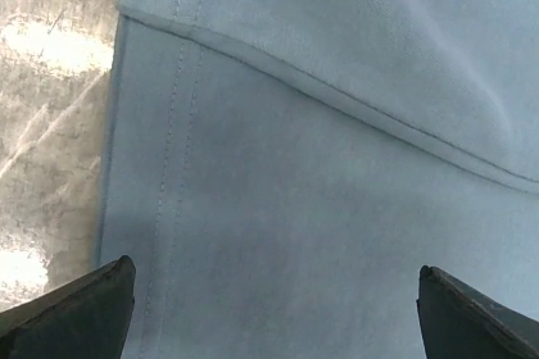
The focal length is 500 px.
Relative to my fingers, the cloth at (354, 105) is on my right.
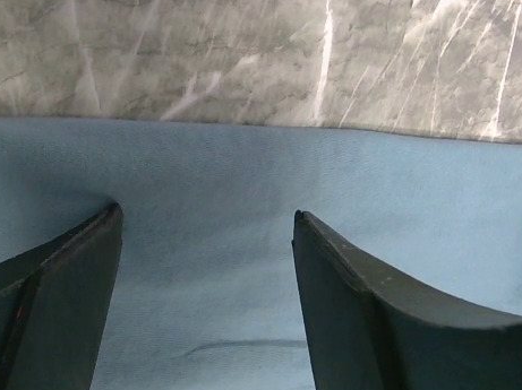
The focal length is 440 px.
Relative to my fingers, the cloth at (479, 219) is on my right.
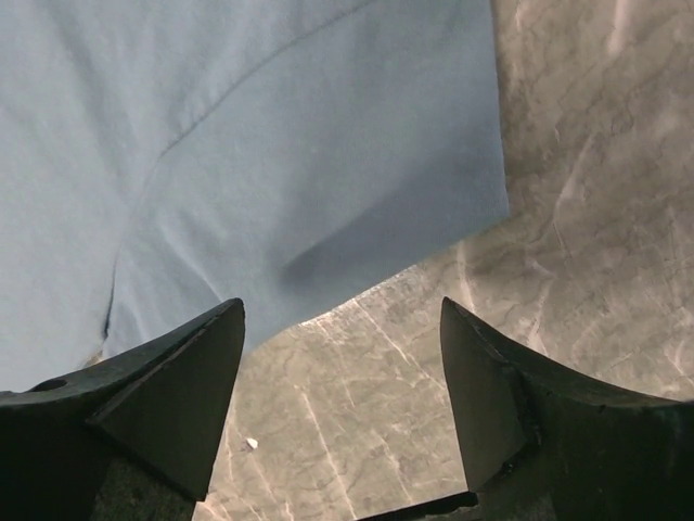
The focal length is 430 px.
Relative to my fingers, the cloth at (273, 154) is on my left.
